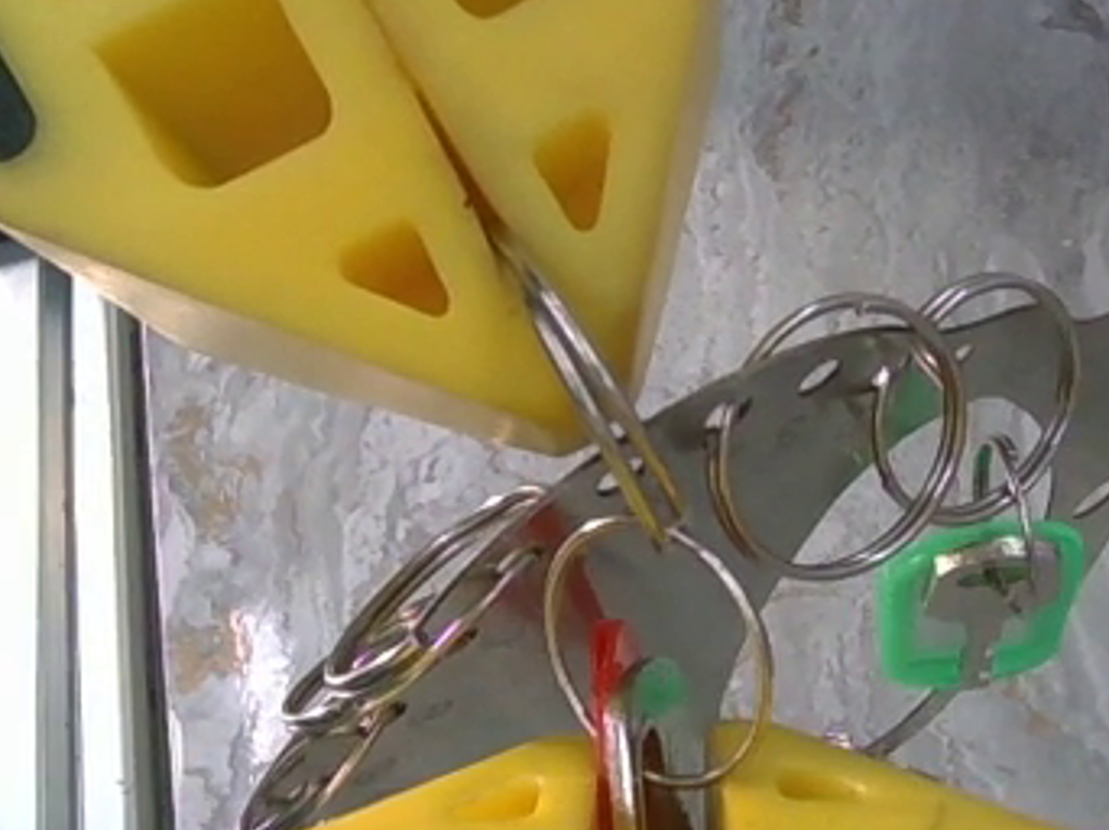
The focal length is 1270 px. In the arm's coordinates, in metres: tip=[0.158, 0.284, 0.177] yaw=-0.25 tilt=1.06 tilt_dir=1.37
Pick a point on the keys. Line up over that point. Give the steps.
Keys: at (984, 611)
Where the gripper would land: (660, 788)
Gap right in the picture ≈ 0.032 m
Gap up in the picture ≈ 0.025 m
Picture right, in the arm's axes = (cos(yaw), sin(yaw)) = (cos(-0.25), sin(-0.25)) = (0.969, -0.247)
Picture up, in the arm's axes = (-sin(yaw), cos(yaw)) = (0.247, 0.969)
Move = gap right · picture right + gap up · picture up = 0.032 · (0.969, -0.247) + 0.025 · (0.247, 0.969) = (0.037, 0.016) m
Goal = tip + move = (0.158, 0.284) + (0.037, 0.016) = (0.195, 0.300) m
Length of the move = √(0.037² + 0.016²) = 0.040 m
Already lined up (within 0.02 m)? 0.040 ≥ 0.02, so no
